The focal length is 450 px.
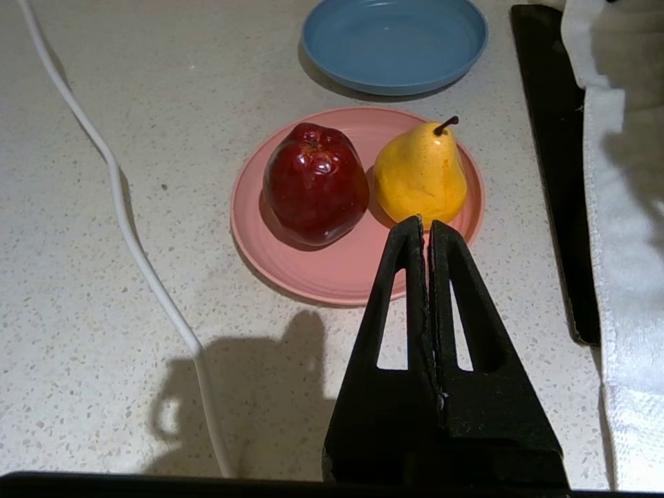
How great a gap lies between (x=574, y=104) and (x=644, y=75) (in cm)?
7.9

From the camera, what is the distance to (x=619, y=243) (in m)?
0.31

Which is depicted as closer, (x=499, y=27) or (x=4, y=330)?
(x=4, y=330)

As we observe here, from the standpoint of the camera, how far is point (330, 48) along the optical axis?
45.2 cm

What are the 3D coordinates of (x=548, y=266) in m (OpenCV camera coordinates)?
(0.156, 0.013, 0.306)

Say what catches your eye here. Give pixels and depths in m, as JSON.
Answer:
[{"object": "pink plate", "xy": [319, 265], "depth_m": 0.307}]

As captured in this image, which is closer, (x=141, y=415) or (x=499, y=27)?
(x=141, y=415)

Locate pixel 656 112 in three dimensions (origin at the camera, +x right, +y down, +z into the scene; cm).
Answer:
(29.0, -12.2, 37.0)

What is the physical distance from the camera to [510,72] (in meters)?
0.43

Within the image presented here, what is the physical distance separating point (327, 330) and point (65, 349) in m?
0.16

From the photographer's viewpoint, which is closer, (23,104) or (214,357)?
(214,357)

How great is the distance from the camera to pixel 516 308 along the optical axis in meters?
0.29

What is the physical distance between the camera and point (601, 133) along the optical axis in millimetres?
362

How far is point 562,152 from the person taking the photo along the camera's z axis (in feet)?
1.18

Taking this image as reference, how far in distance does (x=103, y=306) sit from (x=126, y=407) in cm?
7.3

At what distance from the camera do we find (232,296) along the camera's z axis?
11.99 inches

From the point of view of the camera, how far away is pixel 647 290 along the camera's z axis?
11.17 inches

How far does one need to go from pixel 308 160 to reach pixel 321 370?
126mm
